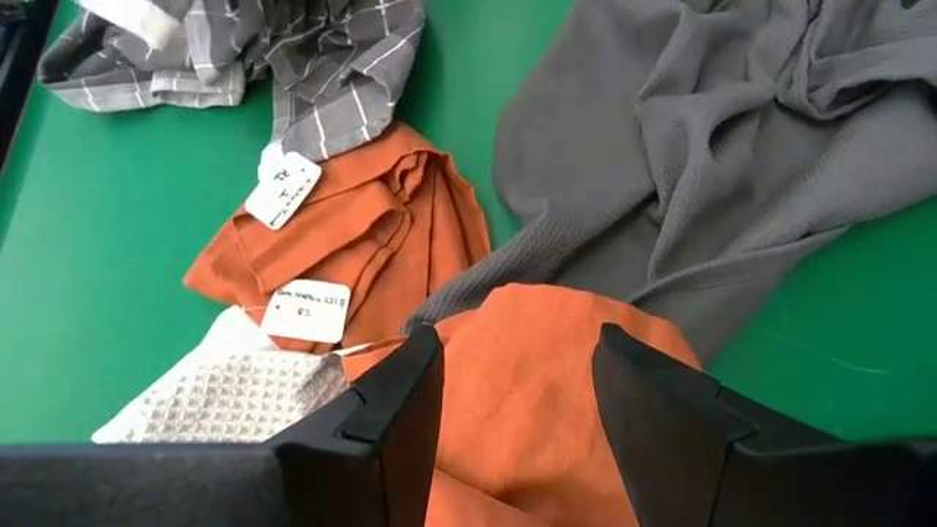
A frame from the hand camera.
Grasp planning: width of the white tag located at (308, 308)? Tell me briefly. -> My estimate is 4.9 centimeters.
